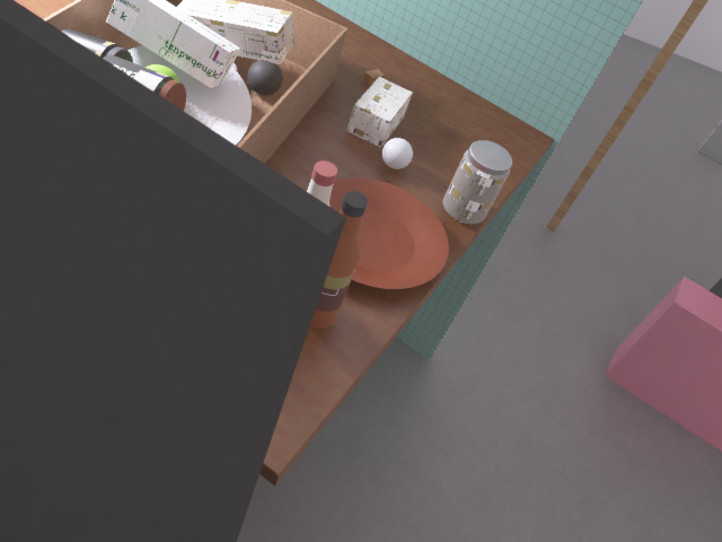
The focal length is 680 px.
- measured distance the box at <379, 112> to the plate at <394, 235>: 0.27 m
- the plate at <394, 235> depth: 1.15 m
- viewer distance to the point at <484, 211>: 1.21 m
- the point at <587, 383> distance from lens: 2.22 m
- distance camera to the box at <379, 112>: 1.27 m
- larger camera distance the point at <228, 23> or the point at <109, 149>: The point at <228, 23>
